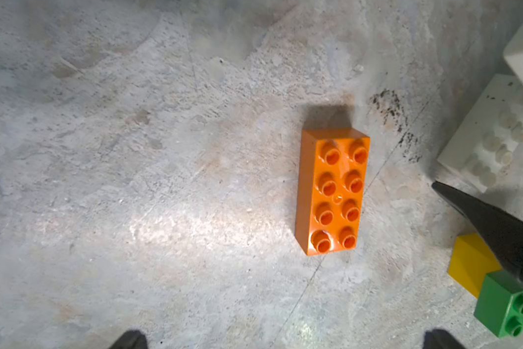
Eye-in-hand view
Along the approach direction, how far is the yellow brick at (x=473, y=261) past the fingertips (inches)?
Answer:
Approx. 4.7 in
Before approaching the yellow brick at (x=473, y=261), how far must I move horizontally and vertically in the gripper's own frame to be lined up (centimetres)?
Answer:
Right: 13.5 cm; down: 8.4 cm
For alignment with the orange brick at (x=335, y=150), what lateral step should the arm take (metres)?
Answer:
Right: 0.025 m
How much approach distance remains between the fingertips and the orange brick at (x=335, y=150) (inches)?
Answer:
Approx. 3.4 in
